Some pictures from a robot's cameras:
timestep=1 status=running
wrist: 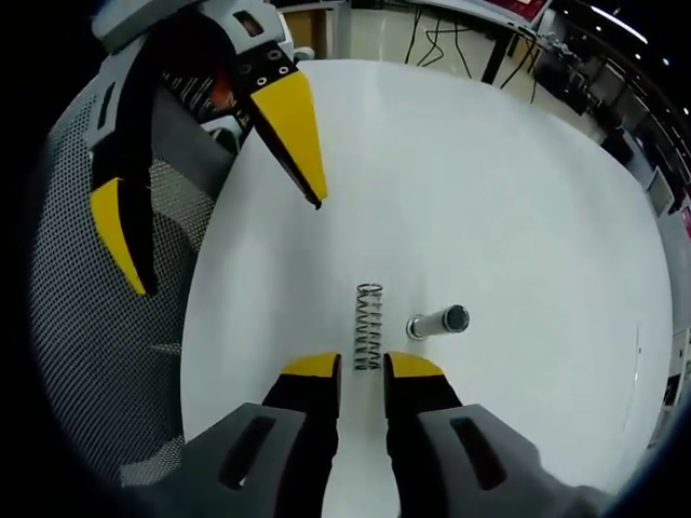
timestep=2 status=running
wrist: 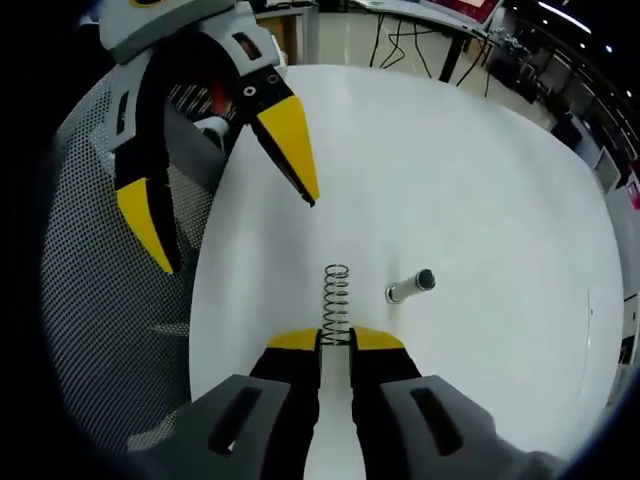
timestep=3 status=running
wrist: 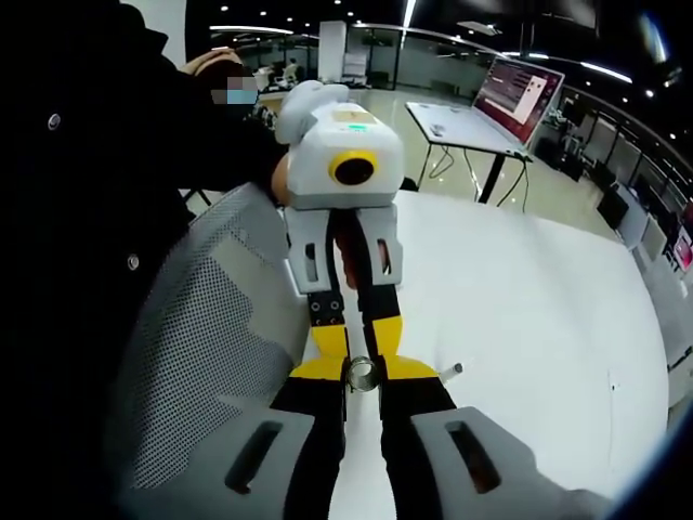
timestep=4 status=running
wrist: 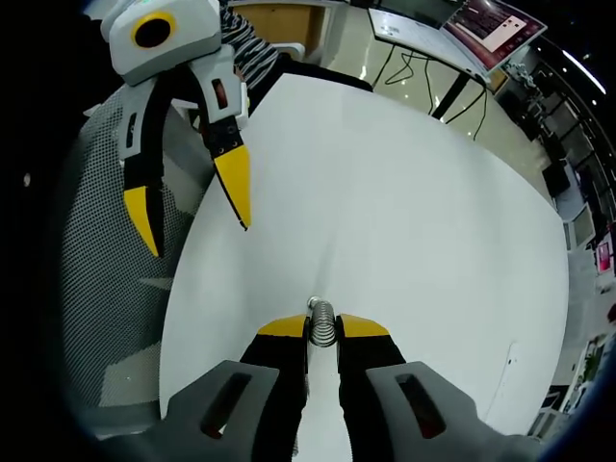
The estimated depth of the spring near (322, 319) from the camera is 117 mm.
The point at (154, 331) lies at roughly 183 mm from the camera.
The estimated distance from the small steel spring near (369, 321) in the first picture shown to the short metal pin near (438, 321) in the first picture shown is 56 mm.
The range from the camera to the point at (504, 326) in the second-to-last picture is 286 mm.
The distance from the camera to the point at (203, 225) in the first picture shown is 176 mm.
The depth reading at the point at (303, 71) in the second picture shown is 304 mm.
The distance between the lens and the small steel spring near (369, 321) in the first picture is 135 mm.
